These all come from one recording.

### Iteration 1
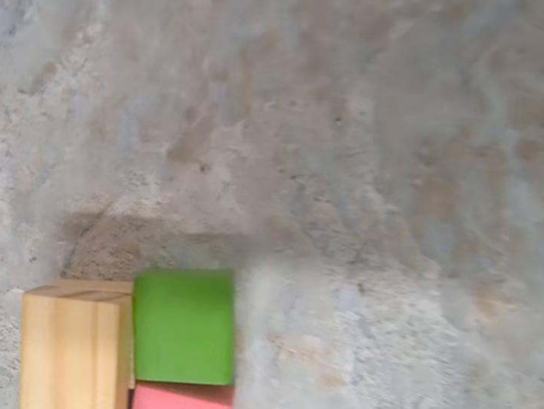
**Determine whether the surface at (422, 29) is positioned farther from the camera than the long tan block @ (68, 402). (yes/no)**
Yes

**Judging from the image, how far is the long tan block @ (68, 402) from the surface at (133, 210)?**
Approximately 59 millimetres.


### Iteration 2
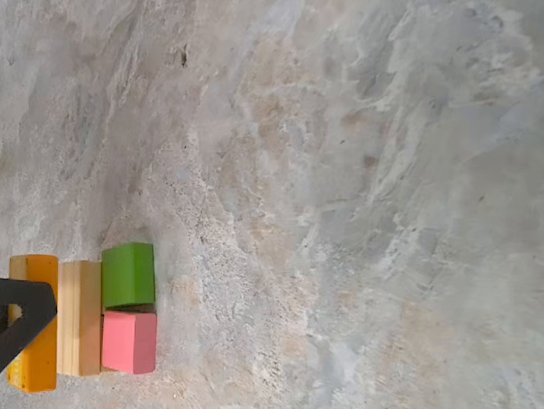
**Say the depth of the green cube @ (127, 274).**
Close to 260 millimetres.

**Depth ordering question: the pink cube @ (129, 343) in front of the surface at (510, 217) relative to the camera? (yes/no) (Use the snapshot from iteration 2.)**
No

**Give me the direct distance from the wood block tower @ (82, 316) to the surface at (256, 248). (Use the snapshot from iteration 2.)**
That's roughly 110 millimetres.

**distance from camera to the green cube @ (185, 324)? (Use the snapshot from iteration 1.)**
Estimated at 146 millimetres.

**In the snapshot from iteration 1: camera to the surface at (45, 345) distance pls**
Depth: 132 millimetres.

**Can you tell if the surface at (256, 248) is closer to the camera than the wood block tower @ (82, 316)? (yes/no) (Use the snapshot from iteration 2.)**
Yes

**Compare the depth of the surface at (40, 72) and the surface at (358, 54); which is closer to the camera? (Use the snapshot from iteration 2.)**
That's the surface at (358, 54).

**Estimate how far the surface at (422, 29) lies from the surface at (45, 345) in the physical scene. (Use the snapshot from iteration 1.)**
About 135 millimetres.

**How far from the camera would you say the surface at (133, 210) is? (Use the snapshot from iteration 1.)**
It's roughly 161 millimetres from the lens.

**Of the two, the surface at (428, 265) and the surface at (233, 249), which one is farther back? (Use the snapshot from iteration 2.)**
The surface at (233, 249) is more distant.

